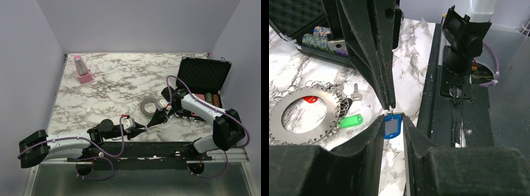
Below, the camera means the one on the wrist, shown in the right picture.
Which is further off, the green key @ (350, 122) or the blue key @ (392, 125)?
The green key is further away.
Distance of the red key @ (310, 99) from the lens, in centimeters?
About 34.6 cm.
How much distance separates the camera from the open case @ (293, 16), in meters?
Somewhere near 0.428 m.
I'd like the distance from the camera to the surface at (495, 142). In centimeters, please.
Approximately 30.5 cm.
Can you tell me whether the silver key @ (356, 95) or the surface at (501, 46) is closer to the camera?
The silver key @ (356, 95) is in front.
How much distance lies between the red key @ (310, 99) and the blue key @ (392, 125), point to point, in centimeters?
My estimate is 26.5 cm.
